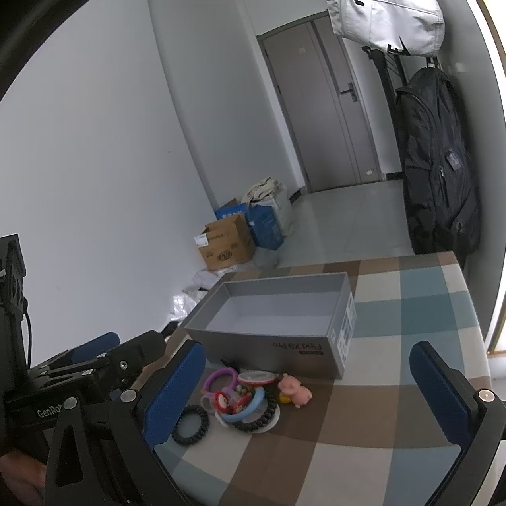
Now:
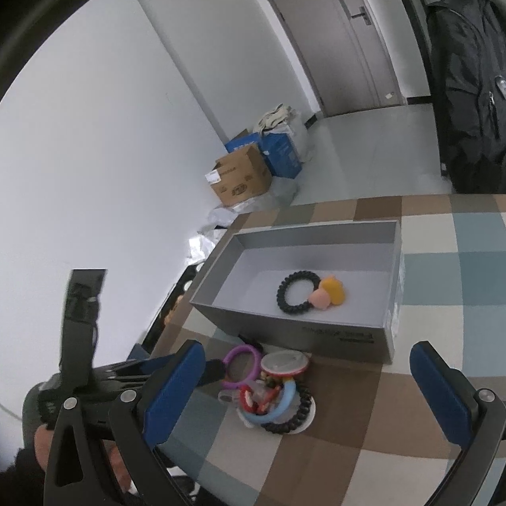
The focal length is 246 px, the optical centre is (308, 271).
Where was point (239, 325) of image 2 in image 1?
[223, 351]
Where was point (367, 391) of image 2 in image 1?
[322, 398]
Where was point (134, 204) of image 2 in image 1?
[128, 252]
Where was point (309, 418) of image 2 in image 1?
[274, 419]
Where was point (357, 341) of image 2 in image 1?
[312, 353]
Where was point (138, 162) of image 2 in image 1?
[136, 213]
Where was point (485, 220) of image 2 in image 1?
[427, 273]
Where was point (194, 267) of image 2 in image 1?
[175, 323]
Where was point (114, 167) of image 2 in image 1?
[114, 212]
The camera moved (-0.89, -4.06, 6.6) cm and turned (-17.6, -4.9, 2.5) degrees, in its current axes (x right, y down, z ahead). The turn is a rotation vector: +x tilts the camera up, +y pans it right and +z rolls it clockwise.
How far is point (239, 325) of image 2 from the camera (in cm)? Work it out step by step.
In image 1: (223, 351)
Lens distortion: too large to triangulate
Estimated depth: about 21.3 cm
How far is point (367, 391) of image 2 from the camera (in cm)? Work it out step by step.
In image 1: (322, 398)
Lens distortion: too large to triangulate
Estimated depth: about 16.7 cm
